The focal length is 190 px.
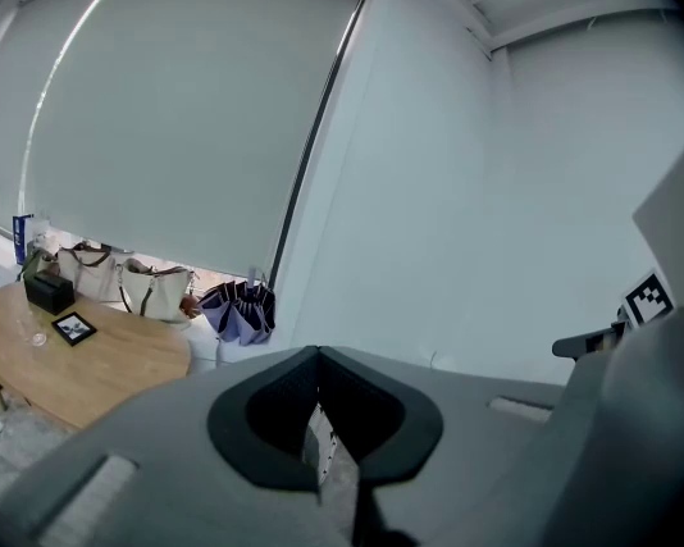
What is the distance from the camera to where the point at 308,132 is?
28.19 inches

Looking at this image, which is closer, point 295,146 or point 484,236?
point 295,146

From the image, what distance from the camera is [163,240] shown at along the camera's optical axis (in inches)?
25.20

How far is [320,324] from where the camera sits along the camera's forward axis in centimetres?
87.6

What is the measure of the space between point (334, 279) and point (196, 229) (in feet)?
2.12

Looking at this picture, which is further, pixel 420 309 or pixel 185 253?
pixel 420 309

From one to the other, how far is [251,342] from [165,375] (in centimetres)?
38.7

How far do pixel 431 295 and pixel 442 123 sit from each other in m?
0.93

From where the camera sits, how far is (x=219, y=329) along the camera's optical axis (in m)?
0.63

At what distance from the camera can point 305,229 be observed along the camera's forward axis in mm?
692

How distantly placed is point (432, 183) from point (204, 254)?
1126 mm

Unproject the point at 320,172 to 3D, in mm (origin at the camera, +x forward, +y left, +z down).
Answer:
(641, 71, -366)

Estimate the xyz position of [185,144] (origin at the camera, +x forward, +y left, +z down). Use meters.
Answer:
(0.543, 0.643, -0.532)

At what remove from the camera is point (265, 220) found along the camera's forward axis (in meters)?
0.78

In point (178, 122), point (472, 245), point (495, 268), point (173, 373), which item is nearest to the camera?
point (173, 373)

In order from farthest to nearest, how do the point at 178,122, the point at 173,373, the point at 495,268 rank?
the point at 495,268, the point at 178,122, the point at 173,373

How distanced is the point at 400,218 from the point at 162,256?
1.11 meters

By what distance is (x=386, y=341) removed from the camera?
108.3 cm

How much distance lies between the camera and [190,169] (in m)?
0.59

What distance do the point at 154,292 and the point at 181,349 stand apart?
244 millimetres

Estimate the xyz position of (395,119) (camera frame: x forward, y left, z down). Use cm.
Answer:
(68.7, -24.9, -65.5)

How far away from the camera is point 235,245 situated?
770mm

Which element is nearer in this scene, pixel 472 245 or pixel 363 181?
pixel 363 181
